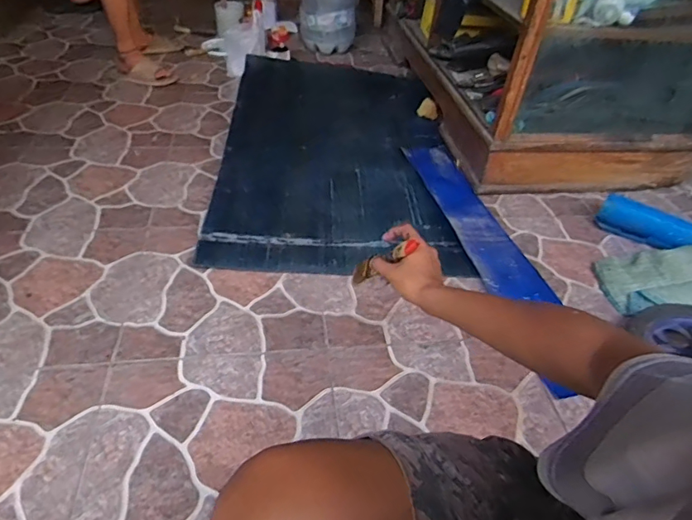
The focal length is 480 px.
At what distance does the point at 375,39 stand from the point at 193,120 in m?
1.244

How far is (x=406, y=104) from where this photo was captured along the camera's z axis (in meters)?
1.743

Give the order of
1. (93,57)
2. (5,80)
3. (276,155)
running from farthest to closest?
(93,57)
(5,80)
(276,155)

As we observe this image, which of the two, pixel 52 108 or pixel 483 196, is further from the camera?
pixel 52 108

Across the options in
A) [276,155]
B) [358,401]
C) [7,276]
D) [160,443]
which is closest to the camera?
[160,443]

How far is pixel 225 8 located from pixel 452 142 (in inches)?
52.84

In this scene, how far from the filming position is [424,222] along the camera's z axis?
1262 mm

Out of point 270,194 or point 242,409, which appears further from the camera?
point 270,194

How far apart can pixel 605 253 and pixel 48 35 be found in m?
2.262

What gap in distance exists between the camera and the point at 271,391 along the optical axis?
0.859 metres

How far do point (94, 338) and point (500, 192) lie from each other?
3.589 ft

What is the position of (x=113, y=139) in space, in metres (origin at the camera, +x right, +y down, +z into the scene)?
(-0.703, -0.365, 1.463)

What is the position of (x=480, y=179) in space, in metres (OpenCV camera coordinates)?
(0.381, -0.228, 1.368)

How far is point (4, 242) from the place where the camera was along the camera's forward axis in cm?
107.9

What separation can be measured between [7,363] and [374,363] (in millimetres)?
657

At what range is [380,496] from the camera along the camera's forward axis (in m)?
0.301

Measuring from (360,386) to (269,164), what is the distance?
2.486 ft

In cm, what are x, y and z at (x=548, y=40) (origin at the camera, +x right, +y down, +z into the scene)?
(50.1, -54.4, 119.7)

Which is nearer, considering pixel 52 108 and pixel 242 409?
pixel 242 409

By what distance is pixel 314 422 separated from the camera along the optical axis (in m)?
0.822

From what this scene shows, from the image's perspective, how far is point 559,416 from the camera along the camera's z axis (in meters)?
0.860

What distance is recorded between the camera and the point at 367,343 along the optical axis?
3.137 feet

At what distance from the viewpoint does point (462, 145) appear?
4.836ft
